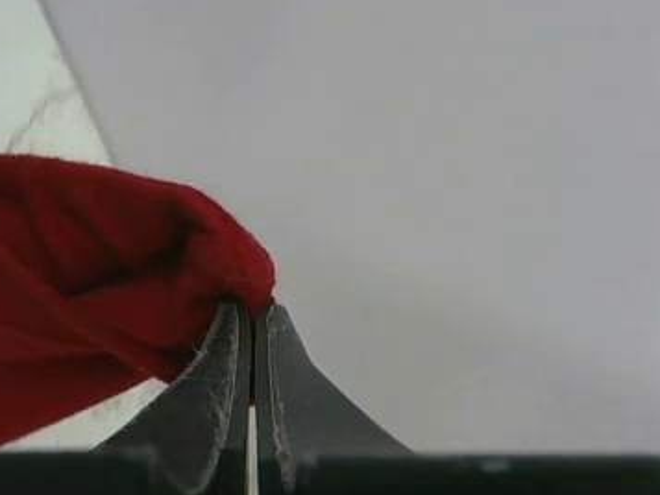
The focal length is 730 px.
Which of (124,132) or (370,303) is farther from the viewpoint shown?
(124,132)

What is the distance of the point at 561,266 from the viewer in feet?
1.667

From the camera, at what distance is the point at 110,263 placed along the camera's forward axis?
0.176m

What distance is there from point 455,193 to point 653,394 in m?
0.192

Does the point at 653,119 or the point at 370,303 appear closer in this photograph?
the point at 653,119

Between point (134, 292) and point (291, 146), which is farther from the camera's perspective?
point (291, 146)

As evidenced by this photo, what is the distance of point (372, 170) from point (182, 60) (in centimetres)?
18.0

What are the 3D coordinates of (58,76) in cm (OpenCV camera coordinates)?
(-24.1, -15.1, 61.5)

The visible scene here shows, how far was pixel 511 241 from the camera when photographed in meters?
0.516

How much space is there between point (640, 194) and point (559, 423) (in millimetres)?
193

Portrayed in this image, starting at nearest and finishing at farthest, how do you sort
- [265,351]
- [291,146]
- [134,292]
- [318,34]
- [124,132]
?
[265,351], [134,292], [318,34], [291,146], [124,132]

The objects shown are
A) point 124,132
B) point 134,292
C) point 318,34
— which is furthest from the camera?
point 124,132

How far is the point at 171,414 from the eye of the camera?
0.087 meters

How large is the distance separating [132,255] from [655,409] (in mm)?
457

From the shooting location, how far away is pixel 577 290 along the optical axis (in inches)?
20.08

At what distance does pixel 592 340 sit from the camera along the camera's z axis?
52.1 centimetres

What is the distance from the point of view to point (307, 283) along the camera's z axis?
612 millimetres

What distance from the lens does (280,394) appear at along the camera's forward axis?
3.76 inches

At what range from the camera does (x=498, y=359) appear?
1.845 ft

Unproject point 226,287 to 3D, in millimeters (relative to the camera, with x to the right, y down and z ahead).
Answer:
(-21, 8, 147)

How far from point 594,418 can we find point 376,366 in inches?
6.70

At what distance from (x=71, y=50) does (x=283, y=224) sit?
0.815ft

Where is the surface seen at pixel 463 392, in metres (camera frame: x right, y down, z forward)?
(0.104, 0.115, 0.589)
